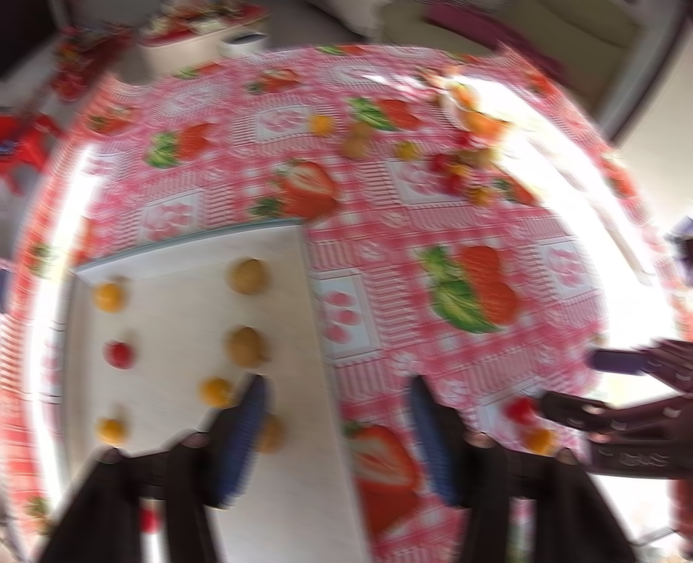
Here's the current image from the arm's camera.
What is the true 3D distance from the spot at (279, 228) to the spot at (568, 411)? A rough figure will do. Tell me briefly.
Around 224 millimeters.
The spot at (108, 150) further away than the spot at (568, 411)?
Yes.
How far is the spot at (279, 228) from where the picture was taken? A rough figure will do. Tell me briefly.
Depth: 215 millimeters.
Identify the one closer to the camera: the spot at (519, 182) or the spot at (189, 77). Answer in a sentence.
The spot at (519, 182) is closer to the camera.
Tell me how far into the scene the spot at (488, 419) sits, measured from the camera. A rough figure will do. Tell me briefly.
Around 191 millimeters.
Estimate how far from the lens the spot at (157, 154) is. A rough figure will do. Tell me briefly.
Estimated at 289 millimeters.
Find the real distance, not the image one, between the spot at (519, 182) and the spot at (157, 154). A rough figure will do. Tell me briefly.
Best guess: 428 millimeters.
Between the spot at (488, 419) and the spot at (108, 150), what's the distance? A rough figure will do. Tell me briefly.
roughly 519 millimeters
